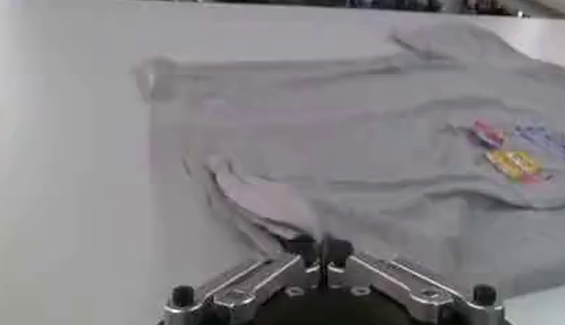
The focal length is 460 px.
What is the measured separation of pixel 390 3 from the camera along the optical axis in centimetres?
152.0

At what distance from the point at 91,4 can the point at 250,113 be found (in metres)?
0.306

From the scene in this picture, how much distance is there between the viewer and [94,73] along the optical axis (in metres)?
0.444

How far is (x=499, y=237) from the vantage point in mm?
337

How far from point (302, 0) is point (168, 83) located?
112.3 centimetres

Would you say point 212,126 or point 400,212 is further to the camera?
point 212,126

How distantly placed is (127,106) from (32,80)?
3.78 inches

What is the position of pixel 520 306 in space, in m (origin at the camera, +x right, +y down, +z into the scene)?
(0.151, 0.091, 0.291)

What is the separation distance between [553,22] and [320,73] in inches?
23.51

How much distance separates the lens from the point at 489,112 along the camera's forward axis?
0.493 metres

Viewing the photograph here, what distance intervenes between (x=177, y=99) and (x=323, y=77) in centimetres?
16.6

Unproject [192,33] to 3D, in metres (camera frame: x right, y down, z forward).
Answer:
(-0.110, -0.158, 0.551)

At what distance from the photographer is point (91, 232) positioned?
290mm

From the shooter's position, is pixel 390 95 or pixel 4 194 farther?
pixel 390 95

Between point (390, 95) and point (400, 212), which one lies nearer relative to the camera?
point (400, 212)

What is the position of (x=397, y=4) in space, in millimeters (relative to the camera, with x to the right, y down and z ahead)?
(401, -550, 1544)

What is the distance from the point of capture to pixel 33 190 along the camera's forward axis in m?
0.311

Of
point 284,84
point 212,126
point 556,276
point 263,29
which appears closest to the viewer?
point 556,276

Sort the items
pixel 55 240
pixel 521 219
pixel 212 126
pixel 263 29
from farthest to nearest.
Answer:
pixel 263 29 → pixel 212 126 → pixel 521 219 → pixel 55 240

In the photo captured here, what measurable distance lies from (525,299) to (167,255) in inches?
9.08

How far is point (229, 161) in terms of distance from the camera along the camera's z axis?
35.7 cm

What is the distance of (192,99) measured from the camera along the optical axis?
16.92 inches

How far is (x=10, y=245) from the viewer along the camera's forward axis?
0.897 feet
